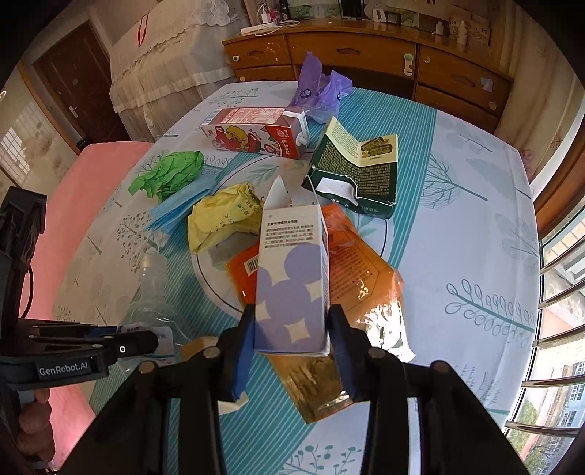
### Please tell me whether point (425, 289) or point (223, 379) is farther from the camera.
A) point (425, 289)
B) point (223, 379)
A

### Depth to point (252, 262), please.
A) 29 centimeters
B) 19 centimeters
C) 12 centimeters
B

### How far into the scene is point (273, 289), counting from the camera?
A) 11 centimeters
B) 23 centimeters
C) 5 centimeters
A

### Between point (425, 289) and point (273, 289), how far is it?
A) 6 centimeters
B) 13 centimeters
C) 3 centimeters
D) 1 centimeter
B

